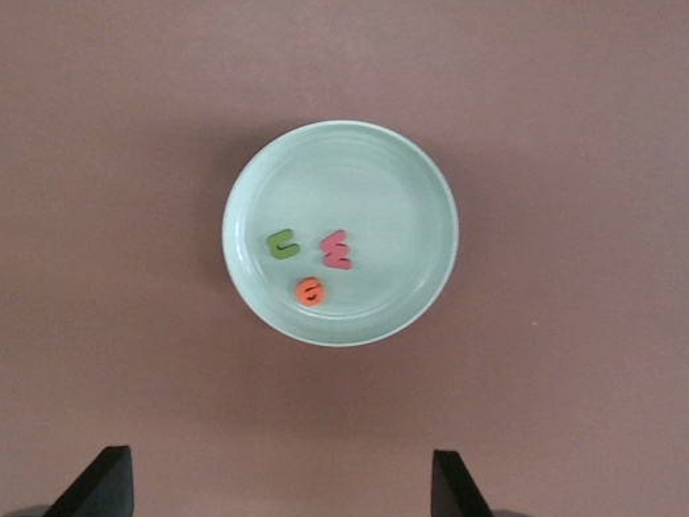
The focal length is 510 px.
point (x=228, y=257) range from camera	43.1 centimeters.
further back: point (x=88, y=380) or point (x=446, y=105)	Point (x=88, y=380).
camera-to-point (x=387, y=221) distance	45.1 centimeters.
measured depth of point (x=211, y=459)	52.4 centimeters.
measured depth of point (x=179, y=379)	49.5 centimeters.
distance from camera to point (x=21, y=290)	46.1 centimeters.
